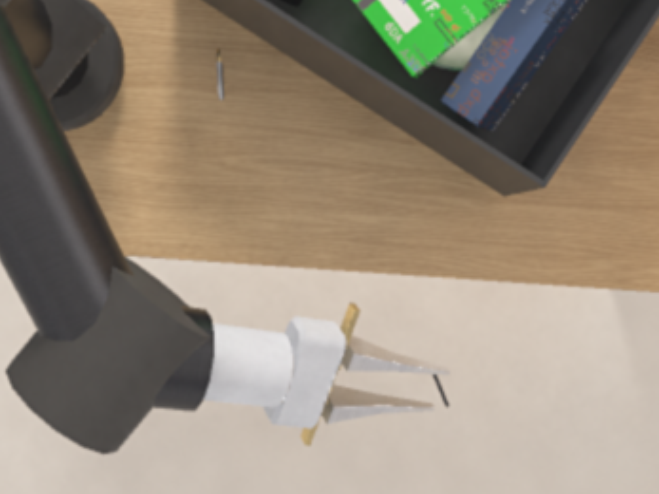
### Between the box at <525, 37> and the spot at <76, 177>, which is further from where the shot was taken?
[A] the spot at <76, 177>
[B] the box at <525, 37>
[B]

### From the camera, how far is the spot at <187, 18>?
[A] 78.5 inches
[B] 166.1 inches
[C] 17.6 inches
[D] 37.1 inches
[D]

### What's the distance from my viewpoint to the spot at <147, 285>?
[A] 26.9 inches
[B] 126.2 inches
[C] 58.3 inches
[A]

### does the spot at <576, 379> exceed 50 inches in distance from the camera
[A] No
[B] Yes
[B]

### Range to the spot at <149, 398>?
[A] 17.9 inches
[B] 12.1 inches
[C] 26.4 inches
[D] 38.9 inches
[C]

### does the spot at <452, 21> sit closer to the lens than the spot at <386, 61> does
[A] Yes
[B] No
[A]

